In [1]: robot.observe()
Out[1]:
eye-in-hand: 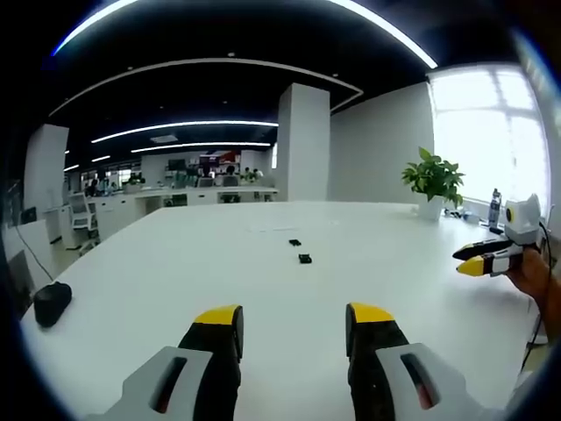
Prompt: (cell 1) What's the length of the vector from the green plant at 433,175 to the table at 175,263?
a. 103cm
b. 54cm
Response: a.

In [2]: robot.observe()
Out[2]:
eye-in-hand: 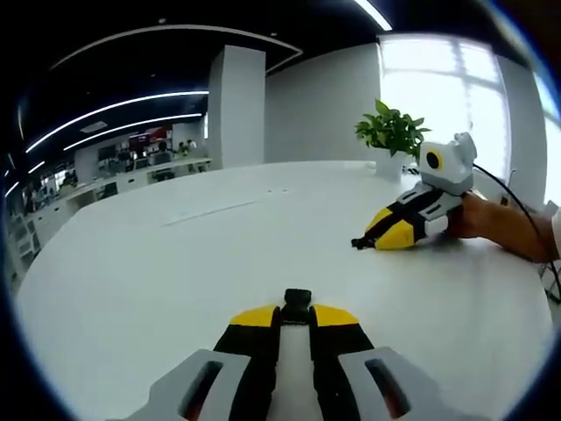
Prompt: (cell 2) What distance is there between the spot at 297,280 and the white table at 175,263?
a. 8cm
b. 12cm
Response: b.

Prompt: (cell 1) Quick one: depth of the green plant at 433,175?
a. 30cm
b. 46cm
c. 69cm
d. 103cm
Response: c.

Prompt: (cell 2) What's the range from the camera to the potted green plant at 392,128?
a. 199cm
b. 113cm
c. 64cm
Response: c.

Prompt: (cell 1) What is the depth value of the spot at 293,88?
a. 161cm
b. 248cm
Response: b.

